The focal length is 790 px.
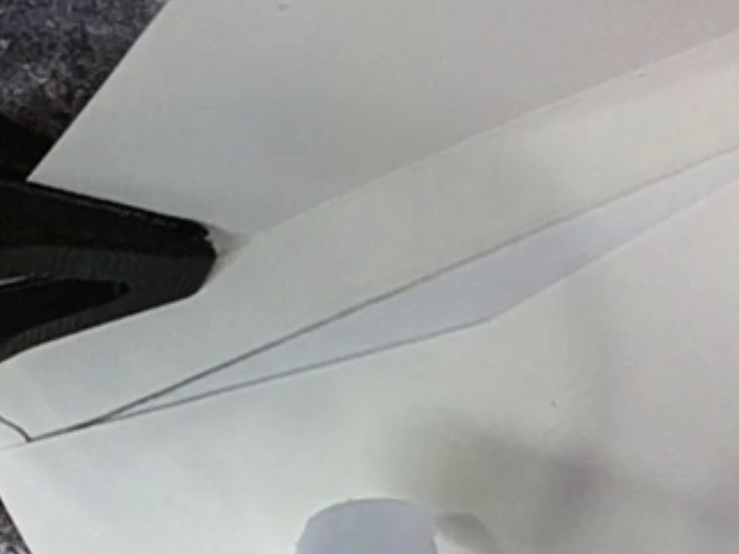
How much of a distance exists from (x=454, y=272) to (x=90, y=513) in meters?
0.095

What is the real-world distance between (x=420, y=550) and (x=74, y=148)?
73 millimetres

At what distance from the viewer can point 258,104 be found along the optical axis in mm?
110

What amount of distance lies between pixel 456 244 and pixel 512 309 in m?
0.016

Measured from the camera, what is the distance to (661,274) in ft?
0.457

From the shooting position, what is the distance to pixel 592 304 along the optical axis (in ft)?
0.465

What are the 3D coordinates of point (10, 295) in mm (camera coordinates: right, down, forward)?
(-60, 2, 123)

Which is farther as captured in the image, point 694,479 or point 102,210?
point 694,479

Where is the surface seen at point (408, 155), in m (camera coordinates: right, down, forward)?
(0.007, -0.021, 0.136)

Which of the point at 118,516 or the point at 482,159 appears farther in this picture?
the point at 118,516

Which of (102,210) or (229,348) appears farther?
(229,348)

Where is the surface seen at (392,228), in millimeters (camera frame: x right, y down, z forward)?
(4, -9, 143)

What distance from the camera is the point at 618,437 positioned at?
142 mm

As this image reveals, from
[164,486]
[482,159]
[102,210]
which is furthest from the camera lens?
[164,486]

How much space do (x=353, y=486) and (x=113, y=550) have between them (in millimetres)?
58

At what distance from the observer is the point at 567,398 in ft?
0.470

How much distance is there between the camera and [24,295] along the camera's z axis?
0.124 m

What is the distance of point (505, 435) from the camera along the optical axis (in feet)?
0.477

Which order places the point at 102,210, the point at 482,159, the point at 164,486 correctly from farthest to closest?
the point at 164,486, the point at 482,159, the point at 102,210

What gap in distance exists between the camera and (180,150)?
0.114 m

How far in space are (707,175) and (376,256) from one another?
64mm

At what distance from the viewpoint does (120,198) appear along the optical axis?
119 millimetres

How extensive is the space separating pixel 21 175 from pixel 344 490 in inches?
3.37
